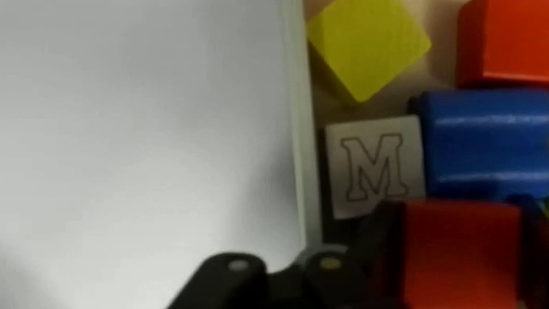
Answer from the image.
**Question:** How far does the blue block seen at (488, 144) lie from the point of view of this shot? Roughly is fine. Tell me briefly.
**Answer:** Roughly 180 mm from the viewpoint.

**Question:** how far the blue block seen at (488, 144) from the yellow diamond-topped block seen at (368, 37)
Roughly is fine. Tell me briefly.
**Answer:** Looks like 52 mm.

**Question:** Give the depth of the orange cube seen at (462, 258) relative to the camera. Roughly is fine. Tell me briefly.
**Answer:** Estimated at 150 mm.

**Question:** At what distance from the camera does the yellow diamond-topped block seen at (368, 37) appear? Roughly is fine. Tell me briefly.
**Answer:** It's roughly 189 mm from the lens.

